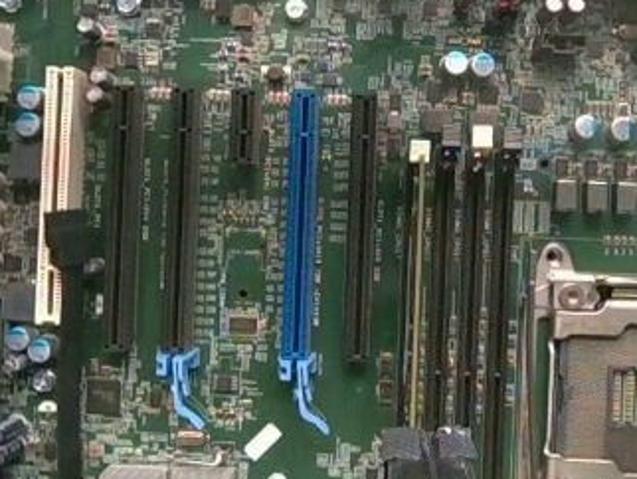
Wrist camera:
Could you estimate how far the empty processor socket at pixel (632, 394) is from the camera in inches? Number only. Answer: 10.5
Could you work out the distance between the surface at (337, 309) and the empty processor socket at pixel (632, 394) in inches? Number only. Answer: 4.2
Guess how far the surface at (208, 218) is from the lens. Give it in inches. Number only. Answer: 10.9
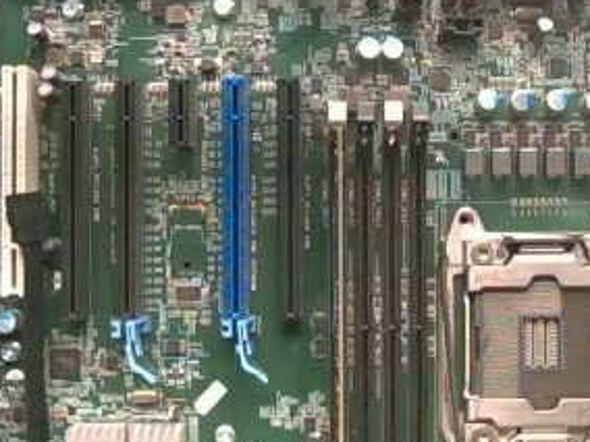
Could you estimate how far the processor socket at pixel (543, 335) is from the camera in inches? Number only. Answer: 12.2
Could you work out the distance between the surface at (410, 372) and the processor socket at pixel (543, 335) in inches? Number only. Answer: 2.1
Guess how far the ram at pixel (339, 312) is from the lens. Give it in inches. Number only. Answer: 12.3
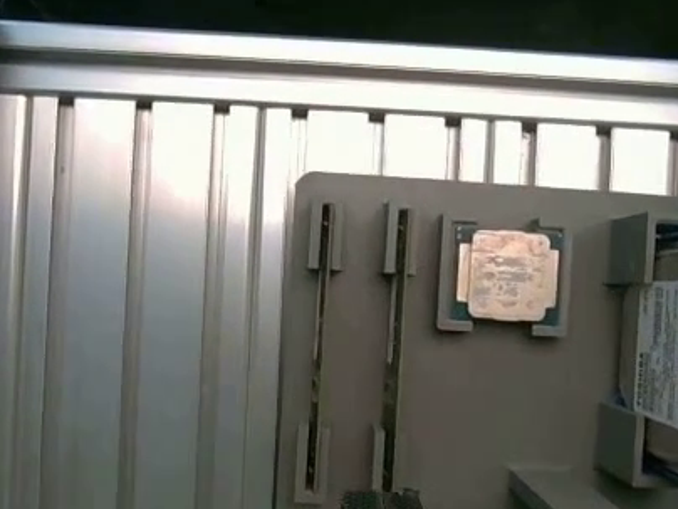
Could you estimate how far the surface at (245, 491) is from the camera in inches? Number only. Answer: 13.0
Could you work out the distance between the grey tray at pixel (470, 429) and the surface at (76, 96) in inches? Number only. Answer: 10.4
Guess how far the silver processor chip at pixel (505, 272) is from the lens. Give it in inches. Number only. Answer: 12.7
